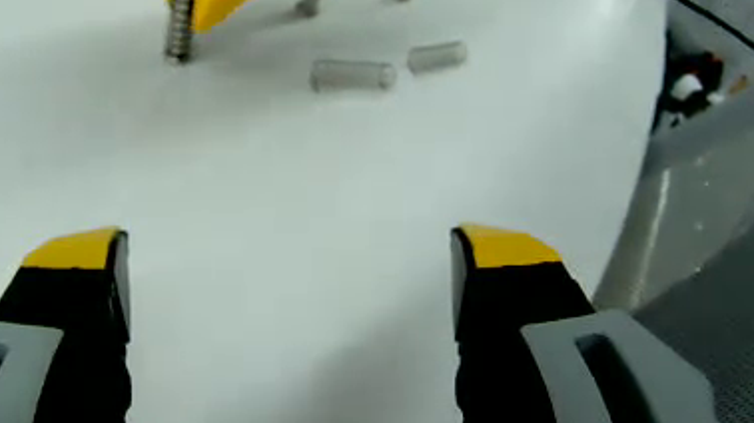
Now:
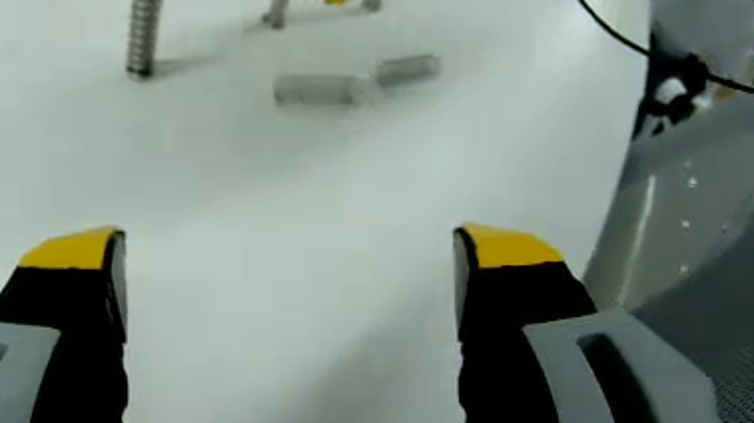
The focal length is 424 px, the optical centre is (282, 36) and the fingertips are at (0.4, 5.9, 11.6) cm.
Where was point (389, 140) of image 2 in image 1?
[421, 126]
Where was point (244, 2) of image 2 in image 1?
out of view
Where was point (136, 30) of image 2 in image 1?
[177, 17]
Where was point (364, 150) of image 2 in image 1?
[390, 138]
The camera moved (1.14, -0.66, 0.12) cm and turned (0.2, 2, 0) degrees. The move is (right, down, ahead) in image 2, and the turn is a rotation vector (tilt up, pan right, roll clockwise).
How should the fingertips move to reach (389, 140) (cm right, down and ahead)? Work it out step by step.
In image 1: (421, 126)
Lens distortion: too large to triangulate
Depth: about 24.2 cm
Right of the camera: about 6.4 cm
Down from the camera: about 6.2 cm
Offset = (right, down, depth) - fingertips = (6.4, 6.2, 24.2) - (0.4, 5.9, 11.6) = (6.0, 0.3, 12.6) cm
If I closed now, would that point be between the fingertips? no
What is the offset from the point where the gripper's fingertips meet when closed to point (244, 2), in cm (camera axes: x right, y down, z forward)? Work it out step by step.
In image 1: out of view, so can't triangulate
Depth: about 31.0 cm
Right of the camera = (x - centre x) * depth / focal length = (244 - 282) * 31.0 / 424 = -2.8 cm
Down from the camera = (y - centre y) * depth / focal length = (2 - 36) * 31.0 / 424 = -2.5 cm
Offset = (right, down, depth) - fingertips = (-2.8, -2.5, 31.0) - (0.4, 5.9, 11.6) = (-3.2, -8.4, 19.4) cm
If I closed now, would that point be between the fingertips? no
